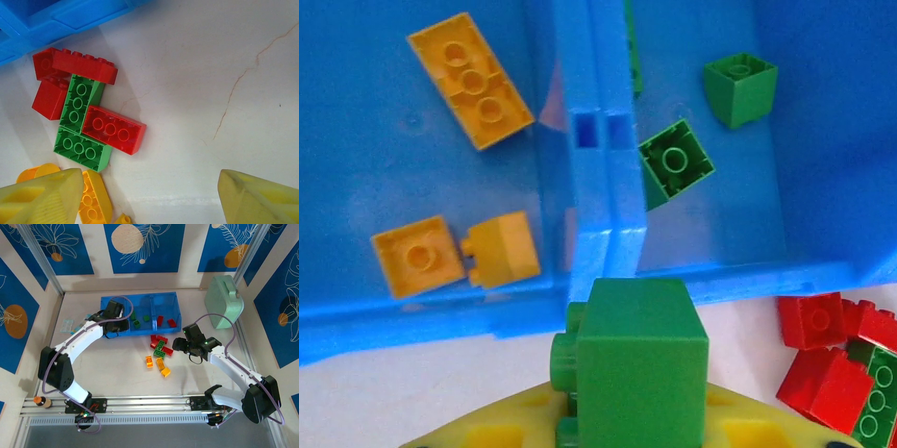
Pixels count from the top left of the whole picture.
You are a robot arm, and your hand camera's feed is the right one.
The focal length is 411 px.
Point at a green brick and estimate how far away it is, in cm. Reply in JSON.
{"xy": [637, 385], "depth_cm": 6.3}
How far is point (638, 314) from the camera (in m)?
0.070
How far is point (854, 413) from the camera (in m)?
0.235
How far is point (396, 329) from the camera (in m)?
0.158
